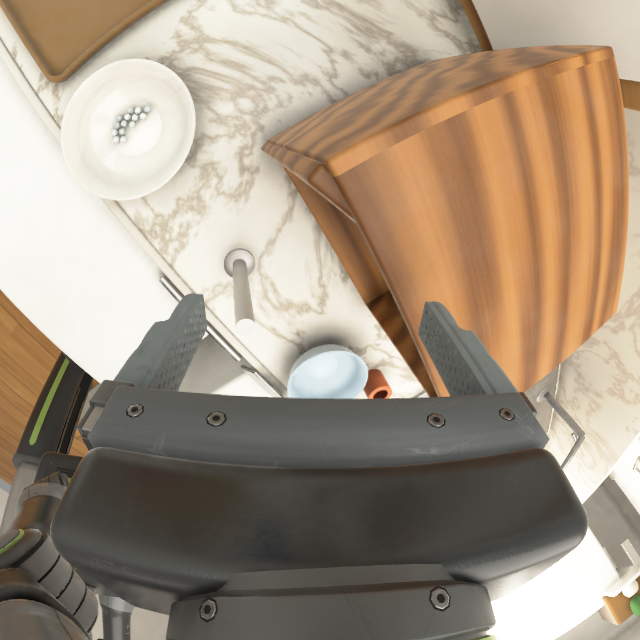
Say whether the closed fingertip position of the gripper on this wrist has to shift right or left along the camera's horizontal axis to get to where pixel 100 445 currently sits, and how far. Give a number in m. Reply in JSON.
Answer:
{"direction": "left", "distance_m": 0.047}

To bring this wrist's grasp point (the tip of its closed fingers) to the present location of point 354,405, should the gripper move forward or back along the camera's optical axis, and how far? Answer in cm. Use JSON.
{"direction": "back", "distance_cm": 8.8}

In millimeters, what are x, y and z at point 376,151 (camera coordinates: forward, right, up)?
(138, 26, 78)

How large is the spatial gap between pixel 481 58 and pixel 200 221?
1.221ft

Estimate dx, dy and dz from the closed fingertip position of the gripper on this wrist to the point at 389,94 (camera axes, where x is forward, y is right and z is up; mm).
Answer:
(50, 57, 175)

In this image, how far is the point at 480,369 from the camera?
0.363 feet

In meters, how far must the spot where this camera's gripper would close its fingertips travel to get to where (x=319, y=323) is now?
0.368

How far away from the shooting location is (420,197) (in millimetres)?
156

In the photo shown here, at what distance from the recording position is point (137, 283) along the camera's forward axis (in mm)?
464

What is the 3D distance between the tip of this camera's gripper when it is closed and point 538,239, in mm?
167

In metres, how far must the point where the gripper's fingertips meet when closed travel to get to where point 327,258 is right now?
0.321

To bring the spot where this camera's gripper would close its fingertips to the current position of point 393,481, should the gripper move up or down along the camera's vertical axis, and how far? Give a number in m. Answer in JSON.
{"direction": "down", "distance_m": 0.033}

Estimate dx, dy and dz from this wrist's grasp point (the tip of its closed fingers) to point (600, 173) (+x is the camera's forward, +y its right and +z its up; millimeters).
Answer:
(9, 222, 112)

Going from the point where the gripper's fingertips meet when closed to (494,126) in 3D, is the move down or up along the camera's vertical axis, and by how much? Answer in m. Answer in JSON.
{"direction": "up", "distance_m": 0.103}

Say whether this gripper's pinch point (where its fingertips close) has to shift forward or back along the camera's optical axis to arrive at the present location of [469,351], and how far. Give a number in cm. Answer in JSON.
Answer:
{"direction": "back", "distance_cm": 4.3}

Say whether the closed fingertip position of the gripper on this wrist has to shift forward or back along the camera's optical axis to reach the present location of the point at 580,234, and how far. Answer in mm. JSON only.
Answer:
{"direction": "forward", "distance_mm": 36}

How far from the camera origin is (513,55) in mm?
172

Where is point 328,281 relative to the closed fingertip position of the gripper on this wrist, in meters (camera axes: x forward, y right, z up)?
(0.330, 0.015, 0.055)

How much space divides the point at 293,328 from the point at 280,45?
0.411 m

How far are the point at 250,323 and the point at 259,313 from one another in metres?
0.184
